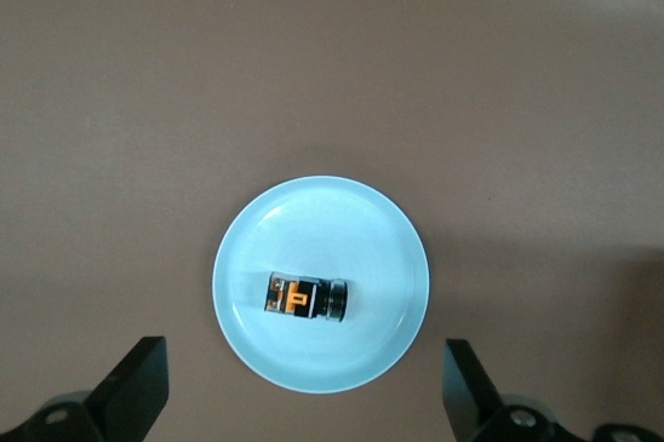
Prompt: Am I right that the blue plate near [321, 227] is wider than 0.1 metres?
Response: yes

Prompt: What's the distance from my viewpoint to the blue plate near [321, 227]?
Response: Around 42.0 centimetres.

